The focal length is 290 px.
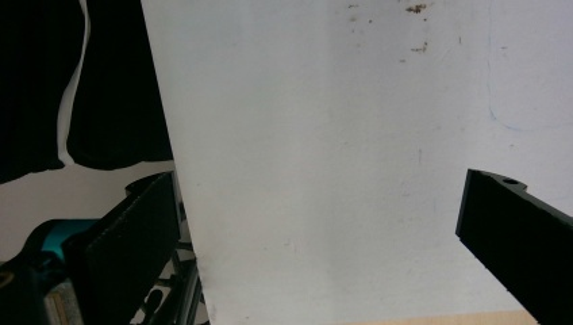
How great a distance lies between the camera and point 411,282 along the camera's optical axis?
311 mm

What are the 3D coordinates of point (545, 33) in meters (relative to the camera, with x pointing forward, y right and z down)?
(0.252, 0.223, -0.111)

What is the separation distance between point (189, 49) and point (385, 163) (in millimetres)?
210

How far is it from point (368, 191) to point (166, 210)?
0.23 m

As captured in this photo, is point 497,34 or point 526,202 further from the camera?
point 497,34

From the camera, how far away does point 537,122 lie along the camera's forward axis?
0.27 meters

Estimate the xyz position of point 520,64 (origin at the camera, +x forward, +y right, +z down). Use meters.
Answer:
(0.258, 0.208, -0.086)

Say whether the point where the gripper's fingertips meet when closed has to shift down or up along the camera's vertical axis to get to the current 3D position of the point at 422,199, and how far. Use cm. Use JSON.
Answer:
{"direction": "down", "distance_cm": 3.1}

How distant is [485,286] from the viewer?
0.31 metres

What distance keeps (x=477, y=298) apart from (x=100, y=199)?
1.12 metres

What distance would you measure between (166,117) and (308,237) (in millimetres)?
184

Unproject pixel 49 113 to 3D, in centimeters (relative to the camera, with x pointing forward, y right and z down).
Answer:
(34.7, -28.2, -5.8)

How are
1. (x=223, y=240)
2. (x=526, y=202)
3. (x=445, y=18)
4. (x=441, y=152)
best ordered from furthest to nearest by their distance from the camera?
(x=223, y=240) > (x=441, y=152) > (x=445, y=18) > (x=526, y=202)

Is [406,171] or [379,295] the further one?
[379,295]

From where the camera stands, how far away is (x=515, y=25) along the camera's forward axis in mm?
251

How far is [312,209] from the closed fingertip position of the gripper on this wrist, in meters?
0.19

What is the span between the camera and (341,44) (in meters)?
0.26

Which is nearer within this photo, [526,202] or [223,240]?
[526,202]

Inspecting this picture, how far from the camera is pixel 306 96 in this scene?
0.27 meters

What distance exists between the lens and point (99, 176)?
1.01m

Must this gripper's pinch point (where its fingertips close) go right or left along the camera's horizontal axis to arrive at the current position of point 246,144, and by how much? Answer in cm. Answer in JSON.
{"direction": "left", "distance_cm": 4.7}

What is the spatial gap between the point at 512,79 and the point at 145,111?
1.285 feet

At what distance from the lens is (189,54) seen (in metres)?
0.27

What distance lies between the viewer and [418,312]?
31.9 centimetres

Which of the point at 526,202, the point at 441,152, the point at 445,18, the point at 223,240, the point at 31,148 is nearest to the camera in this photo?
the point at 526,202

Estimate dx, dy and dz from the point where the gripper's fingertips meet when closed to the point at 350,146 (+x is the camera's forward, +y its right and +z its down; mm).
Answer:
(167, 52, -21)

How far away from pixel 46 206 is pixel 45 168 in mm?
828
